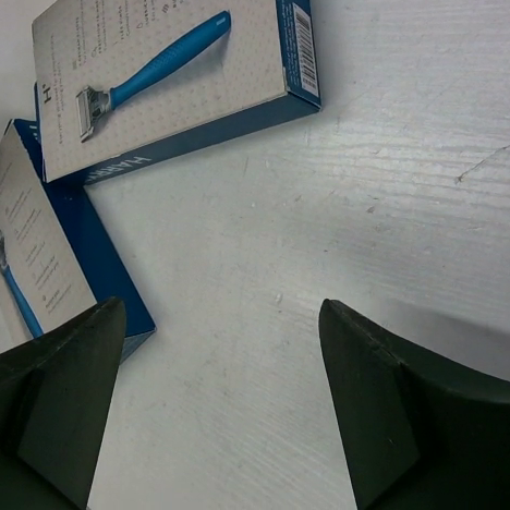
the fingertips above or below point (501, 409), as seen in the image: above
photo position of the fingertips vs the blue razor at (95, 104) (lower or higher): lower
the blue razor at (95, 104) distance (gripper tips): 15.9 centimeters
